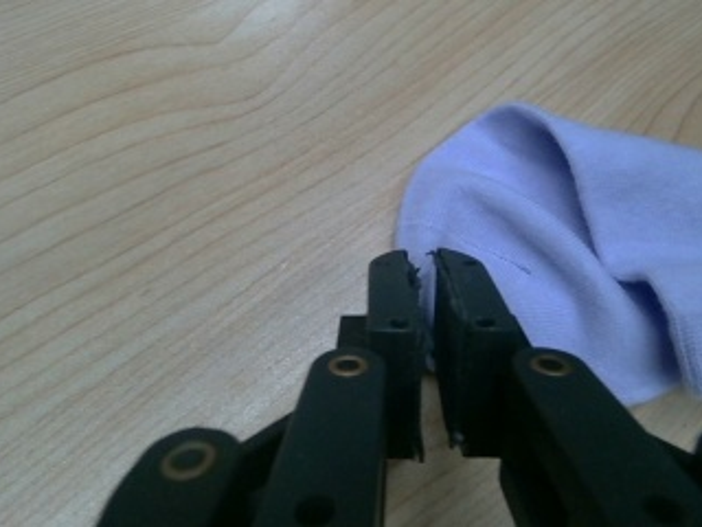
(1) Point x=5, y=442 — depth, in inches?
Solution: 3.9 inches
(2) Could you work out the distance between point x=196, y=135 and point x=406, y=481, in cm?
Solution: 10.2 centimetres
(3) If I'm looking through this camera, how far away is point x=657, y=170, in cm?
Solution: 9.8 centimetres
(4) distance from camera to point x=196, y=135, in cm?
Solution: 13.2 centimetres
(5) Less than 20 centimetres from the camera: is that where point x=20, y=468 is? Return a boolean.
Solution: True
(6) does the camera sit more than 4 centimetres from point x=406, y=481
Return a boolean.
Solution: True
